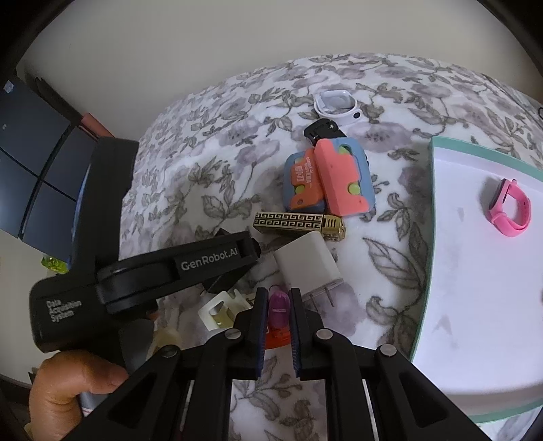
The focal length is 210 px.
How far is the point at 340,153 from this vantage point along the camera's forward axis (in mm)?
162

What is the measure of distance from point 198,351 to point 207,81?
0.73 metres

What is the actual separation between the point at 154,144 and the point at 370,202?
588mm

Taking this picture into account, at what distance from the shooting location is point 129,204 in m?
0.40

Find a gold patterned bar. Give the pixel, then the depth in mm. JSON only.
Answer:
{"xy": [299, 222], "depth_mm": 175}

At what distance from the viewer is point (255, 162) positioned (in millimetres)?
256

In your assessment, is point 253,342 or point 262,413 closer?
point 253,342

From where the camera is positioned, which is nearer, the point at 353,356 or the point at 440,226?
the point at 353,356

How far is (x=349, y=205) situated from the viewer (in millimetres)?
158

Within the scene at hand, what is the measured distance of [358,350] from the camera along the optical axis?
68mm

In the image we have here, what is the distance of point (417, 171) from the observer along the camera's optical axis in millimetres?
163

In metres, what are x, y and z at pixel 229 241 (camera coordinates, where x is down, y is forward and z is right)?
(0.001, 0.111, -0.025)

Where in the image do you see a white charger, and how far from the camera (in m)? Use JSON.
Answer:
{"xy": [307, 265], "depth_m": 0.151}

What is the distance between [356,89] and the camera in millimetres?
238

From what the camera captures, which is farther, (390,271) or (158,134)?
(158,134)

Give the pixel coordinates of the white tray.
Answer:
(475,339)

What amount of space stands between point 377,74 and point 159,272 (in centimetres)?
39.7

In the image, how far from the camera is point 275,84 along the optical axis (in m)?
0.33

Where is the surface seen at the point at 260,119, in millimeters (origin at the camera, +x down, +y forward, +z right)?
(-186, 288, -23)

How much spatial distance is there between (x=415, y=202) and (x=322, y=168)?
0.09 metres

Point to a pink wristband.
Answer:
[508, 208]
